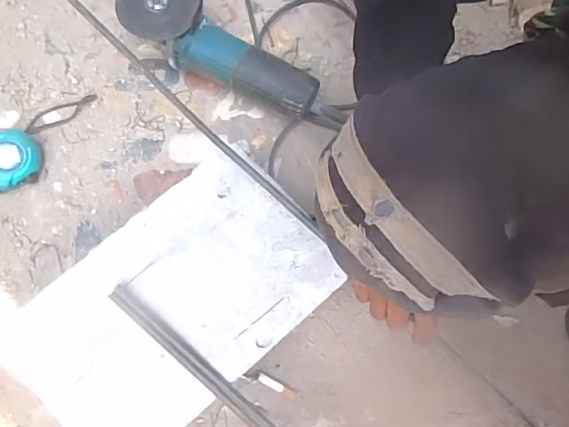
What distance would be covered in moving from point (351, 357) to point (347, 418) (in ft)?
0.228

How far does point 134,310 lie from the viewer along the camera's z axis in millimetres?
456

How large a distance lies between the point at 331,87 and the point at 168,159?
24.4cm

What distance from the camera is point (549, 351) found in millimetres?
594

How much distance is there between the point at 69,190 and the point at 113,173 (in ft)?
0.197

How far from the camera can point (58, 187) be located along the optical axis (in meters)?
0.588

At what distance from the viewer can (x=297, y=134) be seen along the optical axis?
62.1 cm

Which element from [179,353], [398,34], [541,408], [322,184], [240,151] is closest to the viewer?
[322,184]

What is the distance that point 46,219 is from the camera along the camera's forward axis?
578 mm

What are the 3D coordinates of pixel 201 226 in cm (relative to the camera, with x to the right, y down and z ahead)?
(-8.9, 1.4, 49.1)

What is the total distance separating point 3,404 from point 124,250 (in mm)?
255

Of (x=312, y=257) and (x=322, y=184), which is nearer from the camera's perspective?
(x=322, y=184)

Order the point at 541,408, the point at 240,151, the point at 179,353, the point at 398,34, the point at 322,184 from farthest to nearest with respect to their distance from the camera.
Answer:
the point at 541,408 → the point at 240,151 → the point at 179,353 → the point at 398,34 → the point at 322,184

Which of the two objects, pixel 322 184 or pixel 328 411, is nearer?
pixel 322 184

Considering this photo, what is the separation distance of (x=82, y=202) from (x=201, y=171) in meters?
0.190

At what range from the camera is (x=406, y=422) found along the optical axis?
1.829ft

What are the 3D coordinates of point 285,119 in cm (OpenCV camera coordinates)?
(0.1, -12.7, 62.4)

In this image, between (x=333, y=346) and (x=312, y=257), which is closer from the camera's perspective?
(x=312, y=257)

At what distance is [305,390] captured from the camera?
1.822 ft

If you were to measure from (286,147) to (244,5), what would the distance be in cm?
22.3

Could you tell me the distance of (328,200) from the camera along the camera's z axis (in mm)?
245

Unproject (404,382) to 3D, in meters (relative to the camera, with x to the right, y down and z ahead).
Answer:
(0.145, 0.204, 0.569)

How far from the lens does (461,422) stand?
565mm
